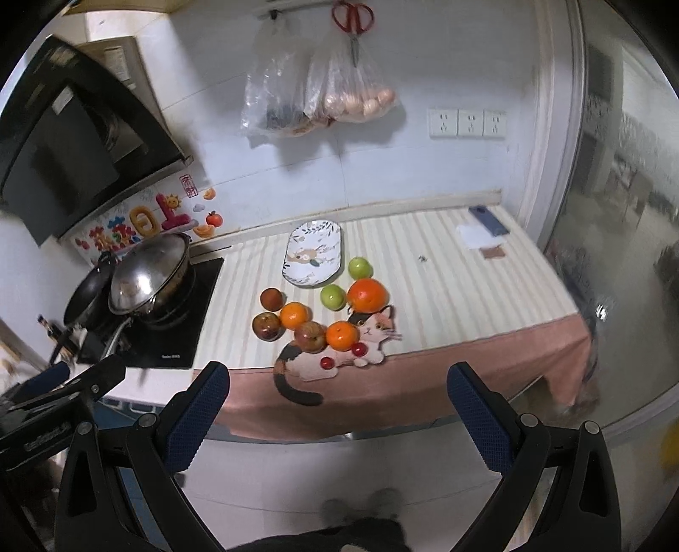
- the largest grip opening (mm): 94
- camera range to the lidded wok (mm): 556
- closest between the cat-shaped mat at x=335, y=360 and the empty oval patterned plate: cat-shaped mat
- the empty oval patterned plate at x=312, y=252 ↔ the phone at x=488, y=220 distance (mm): 571
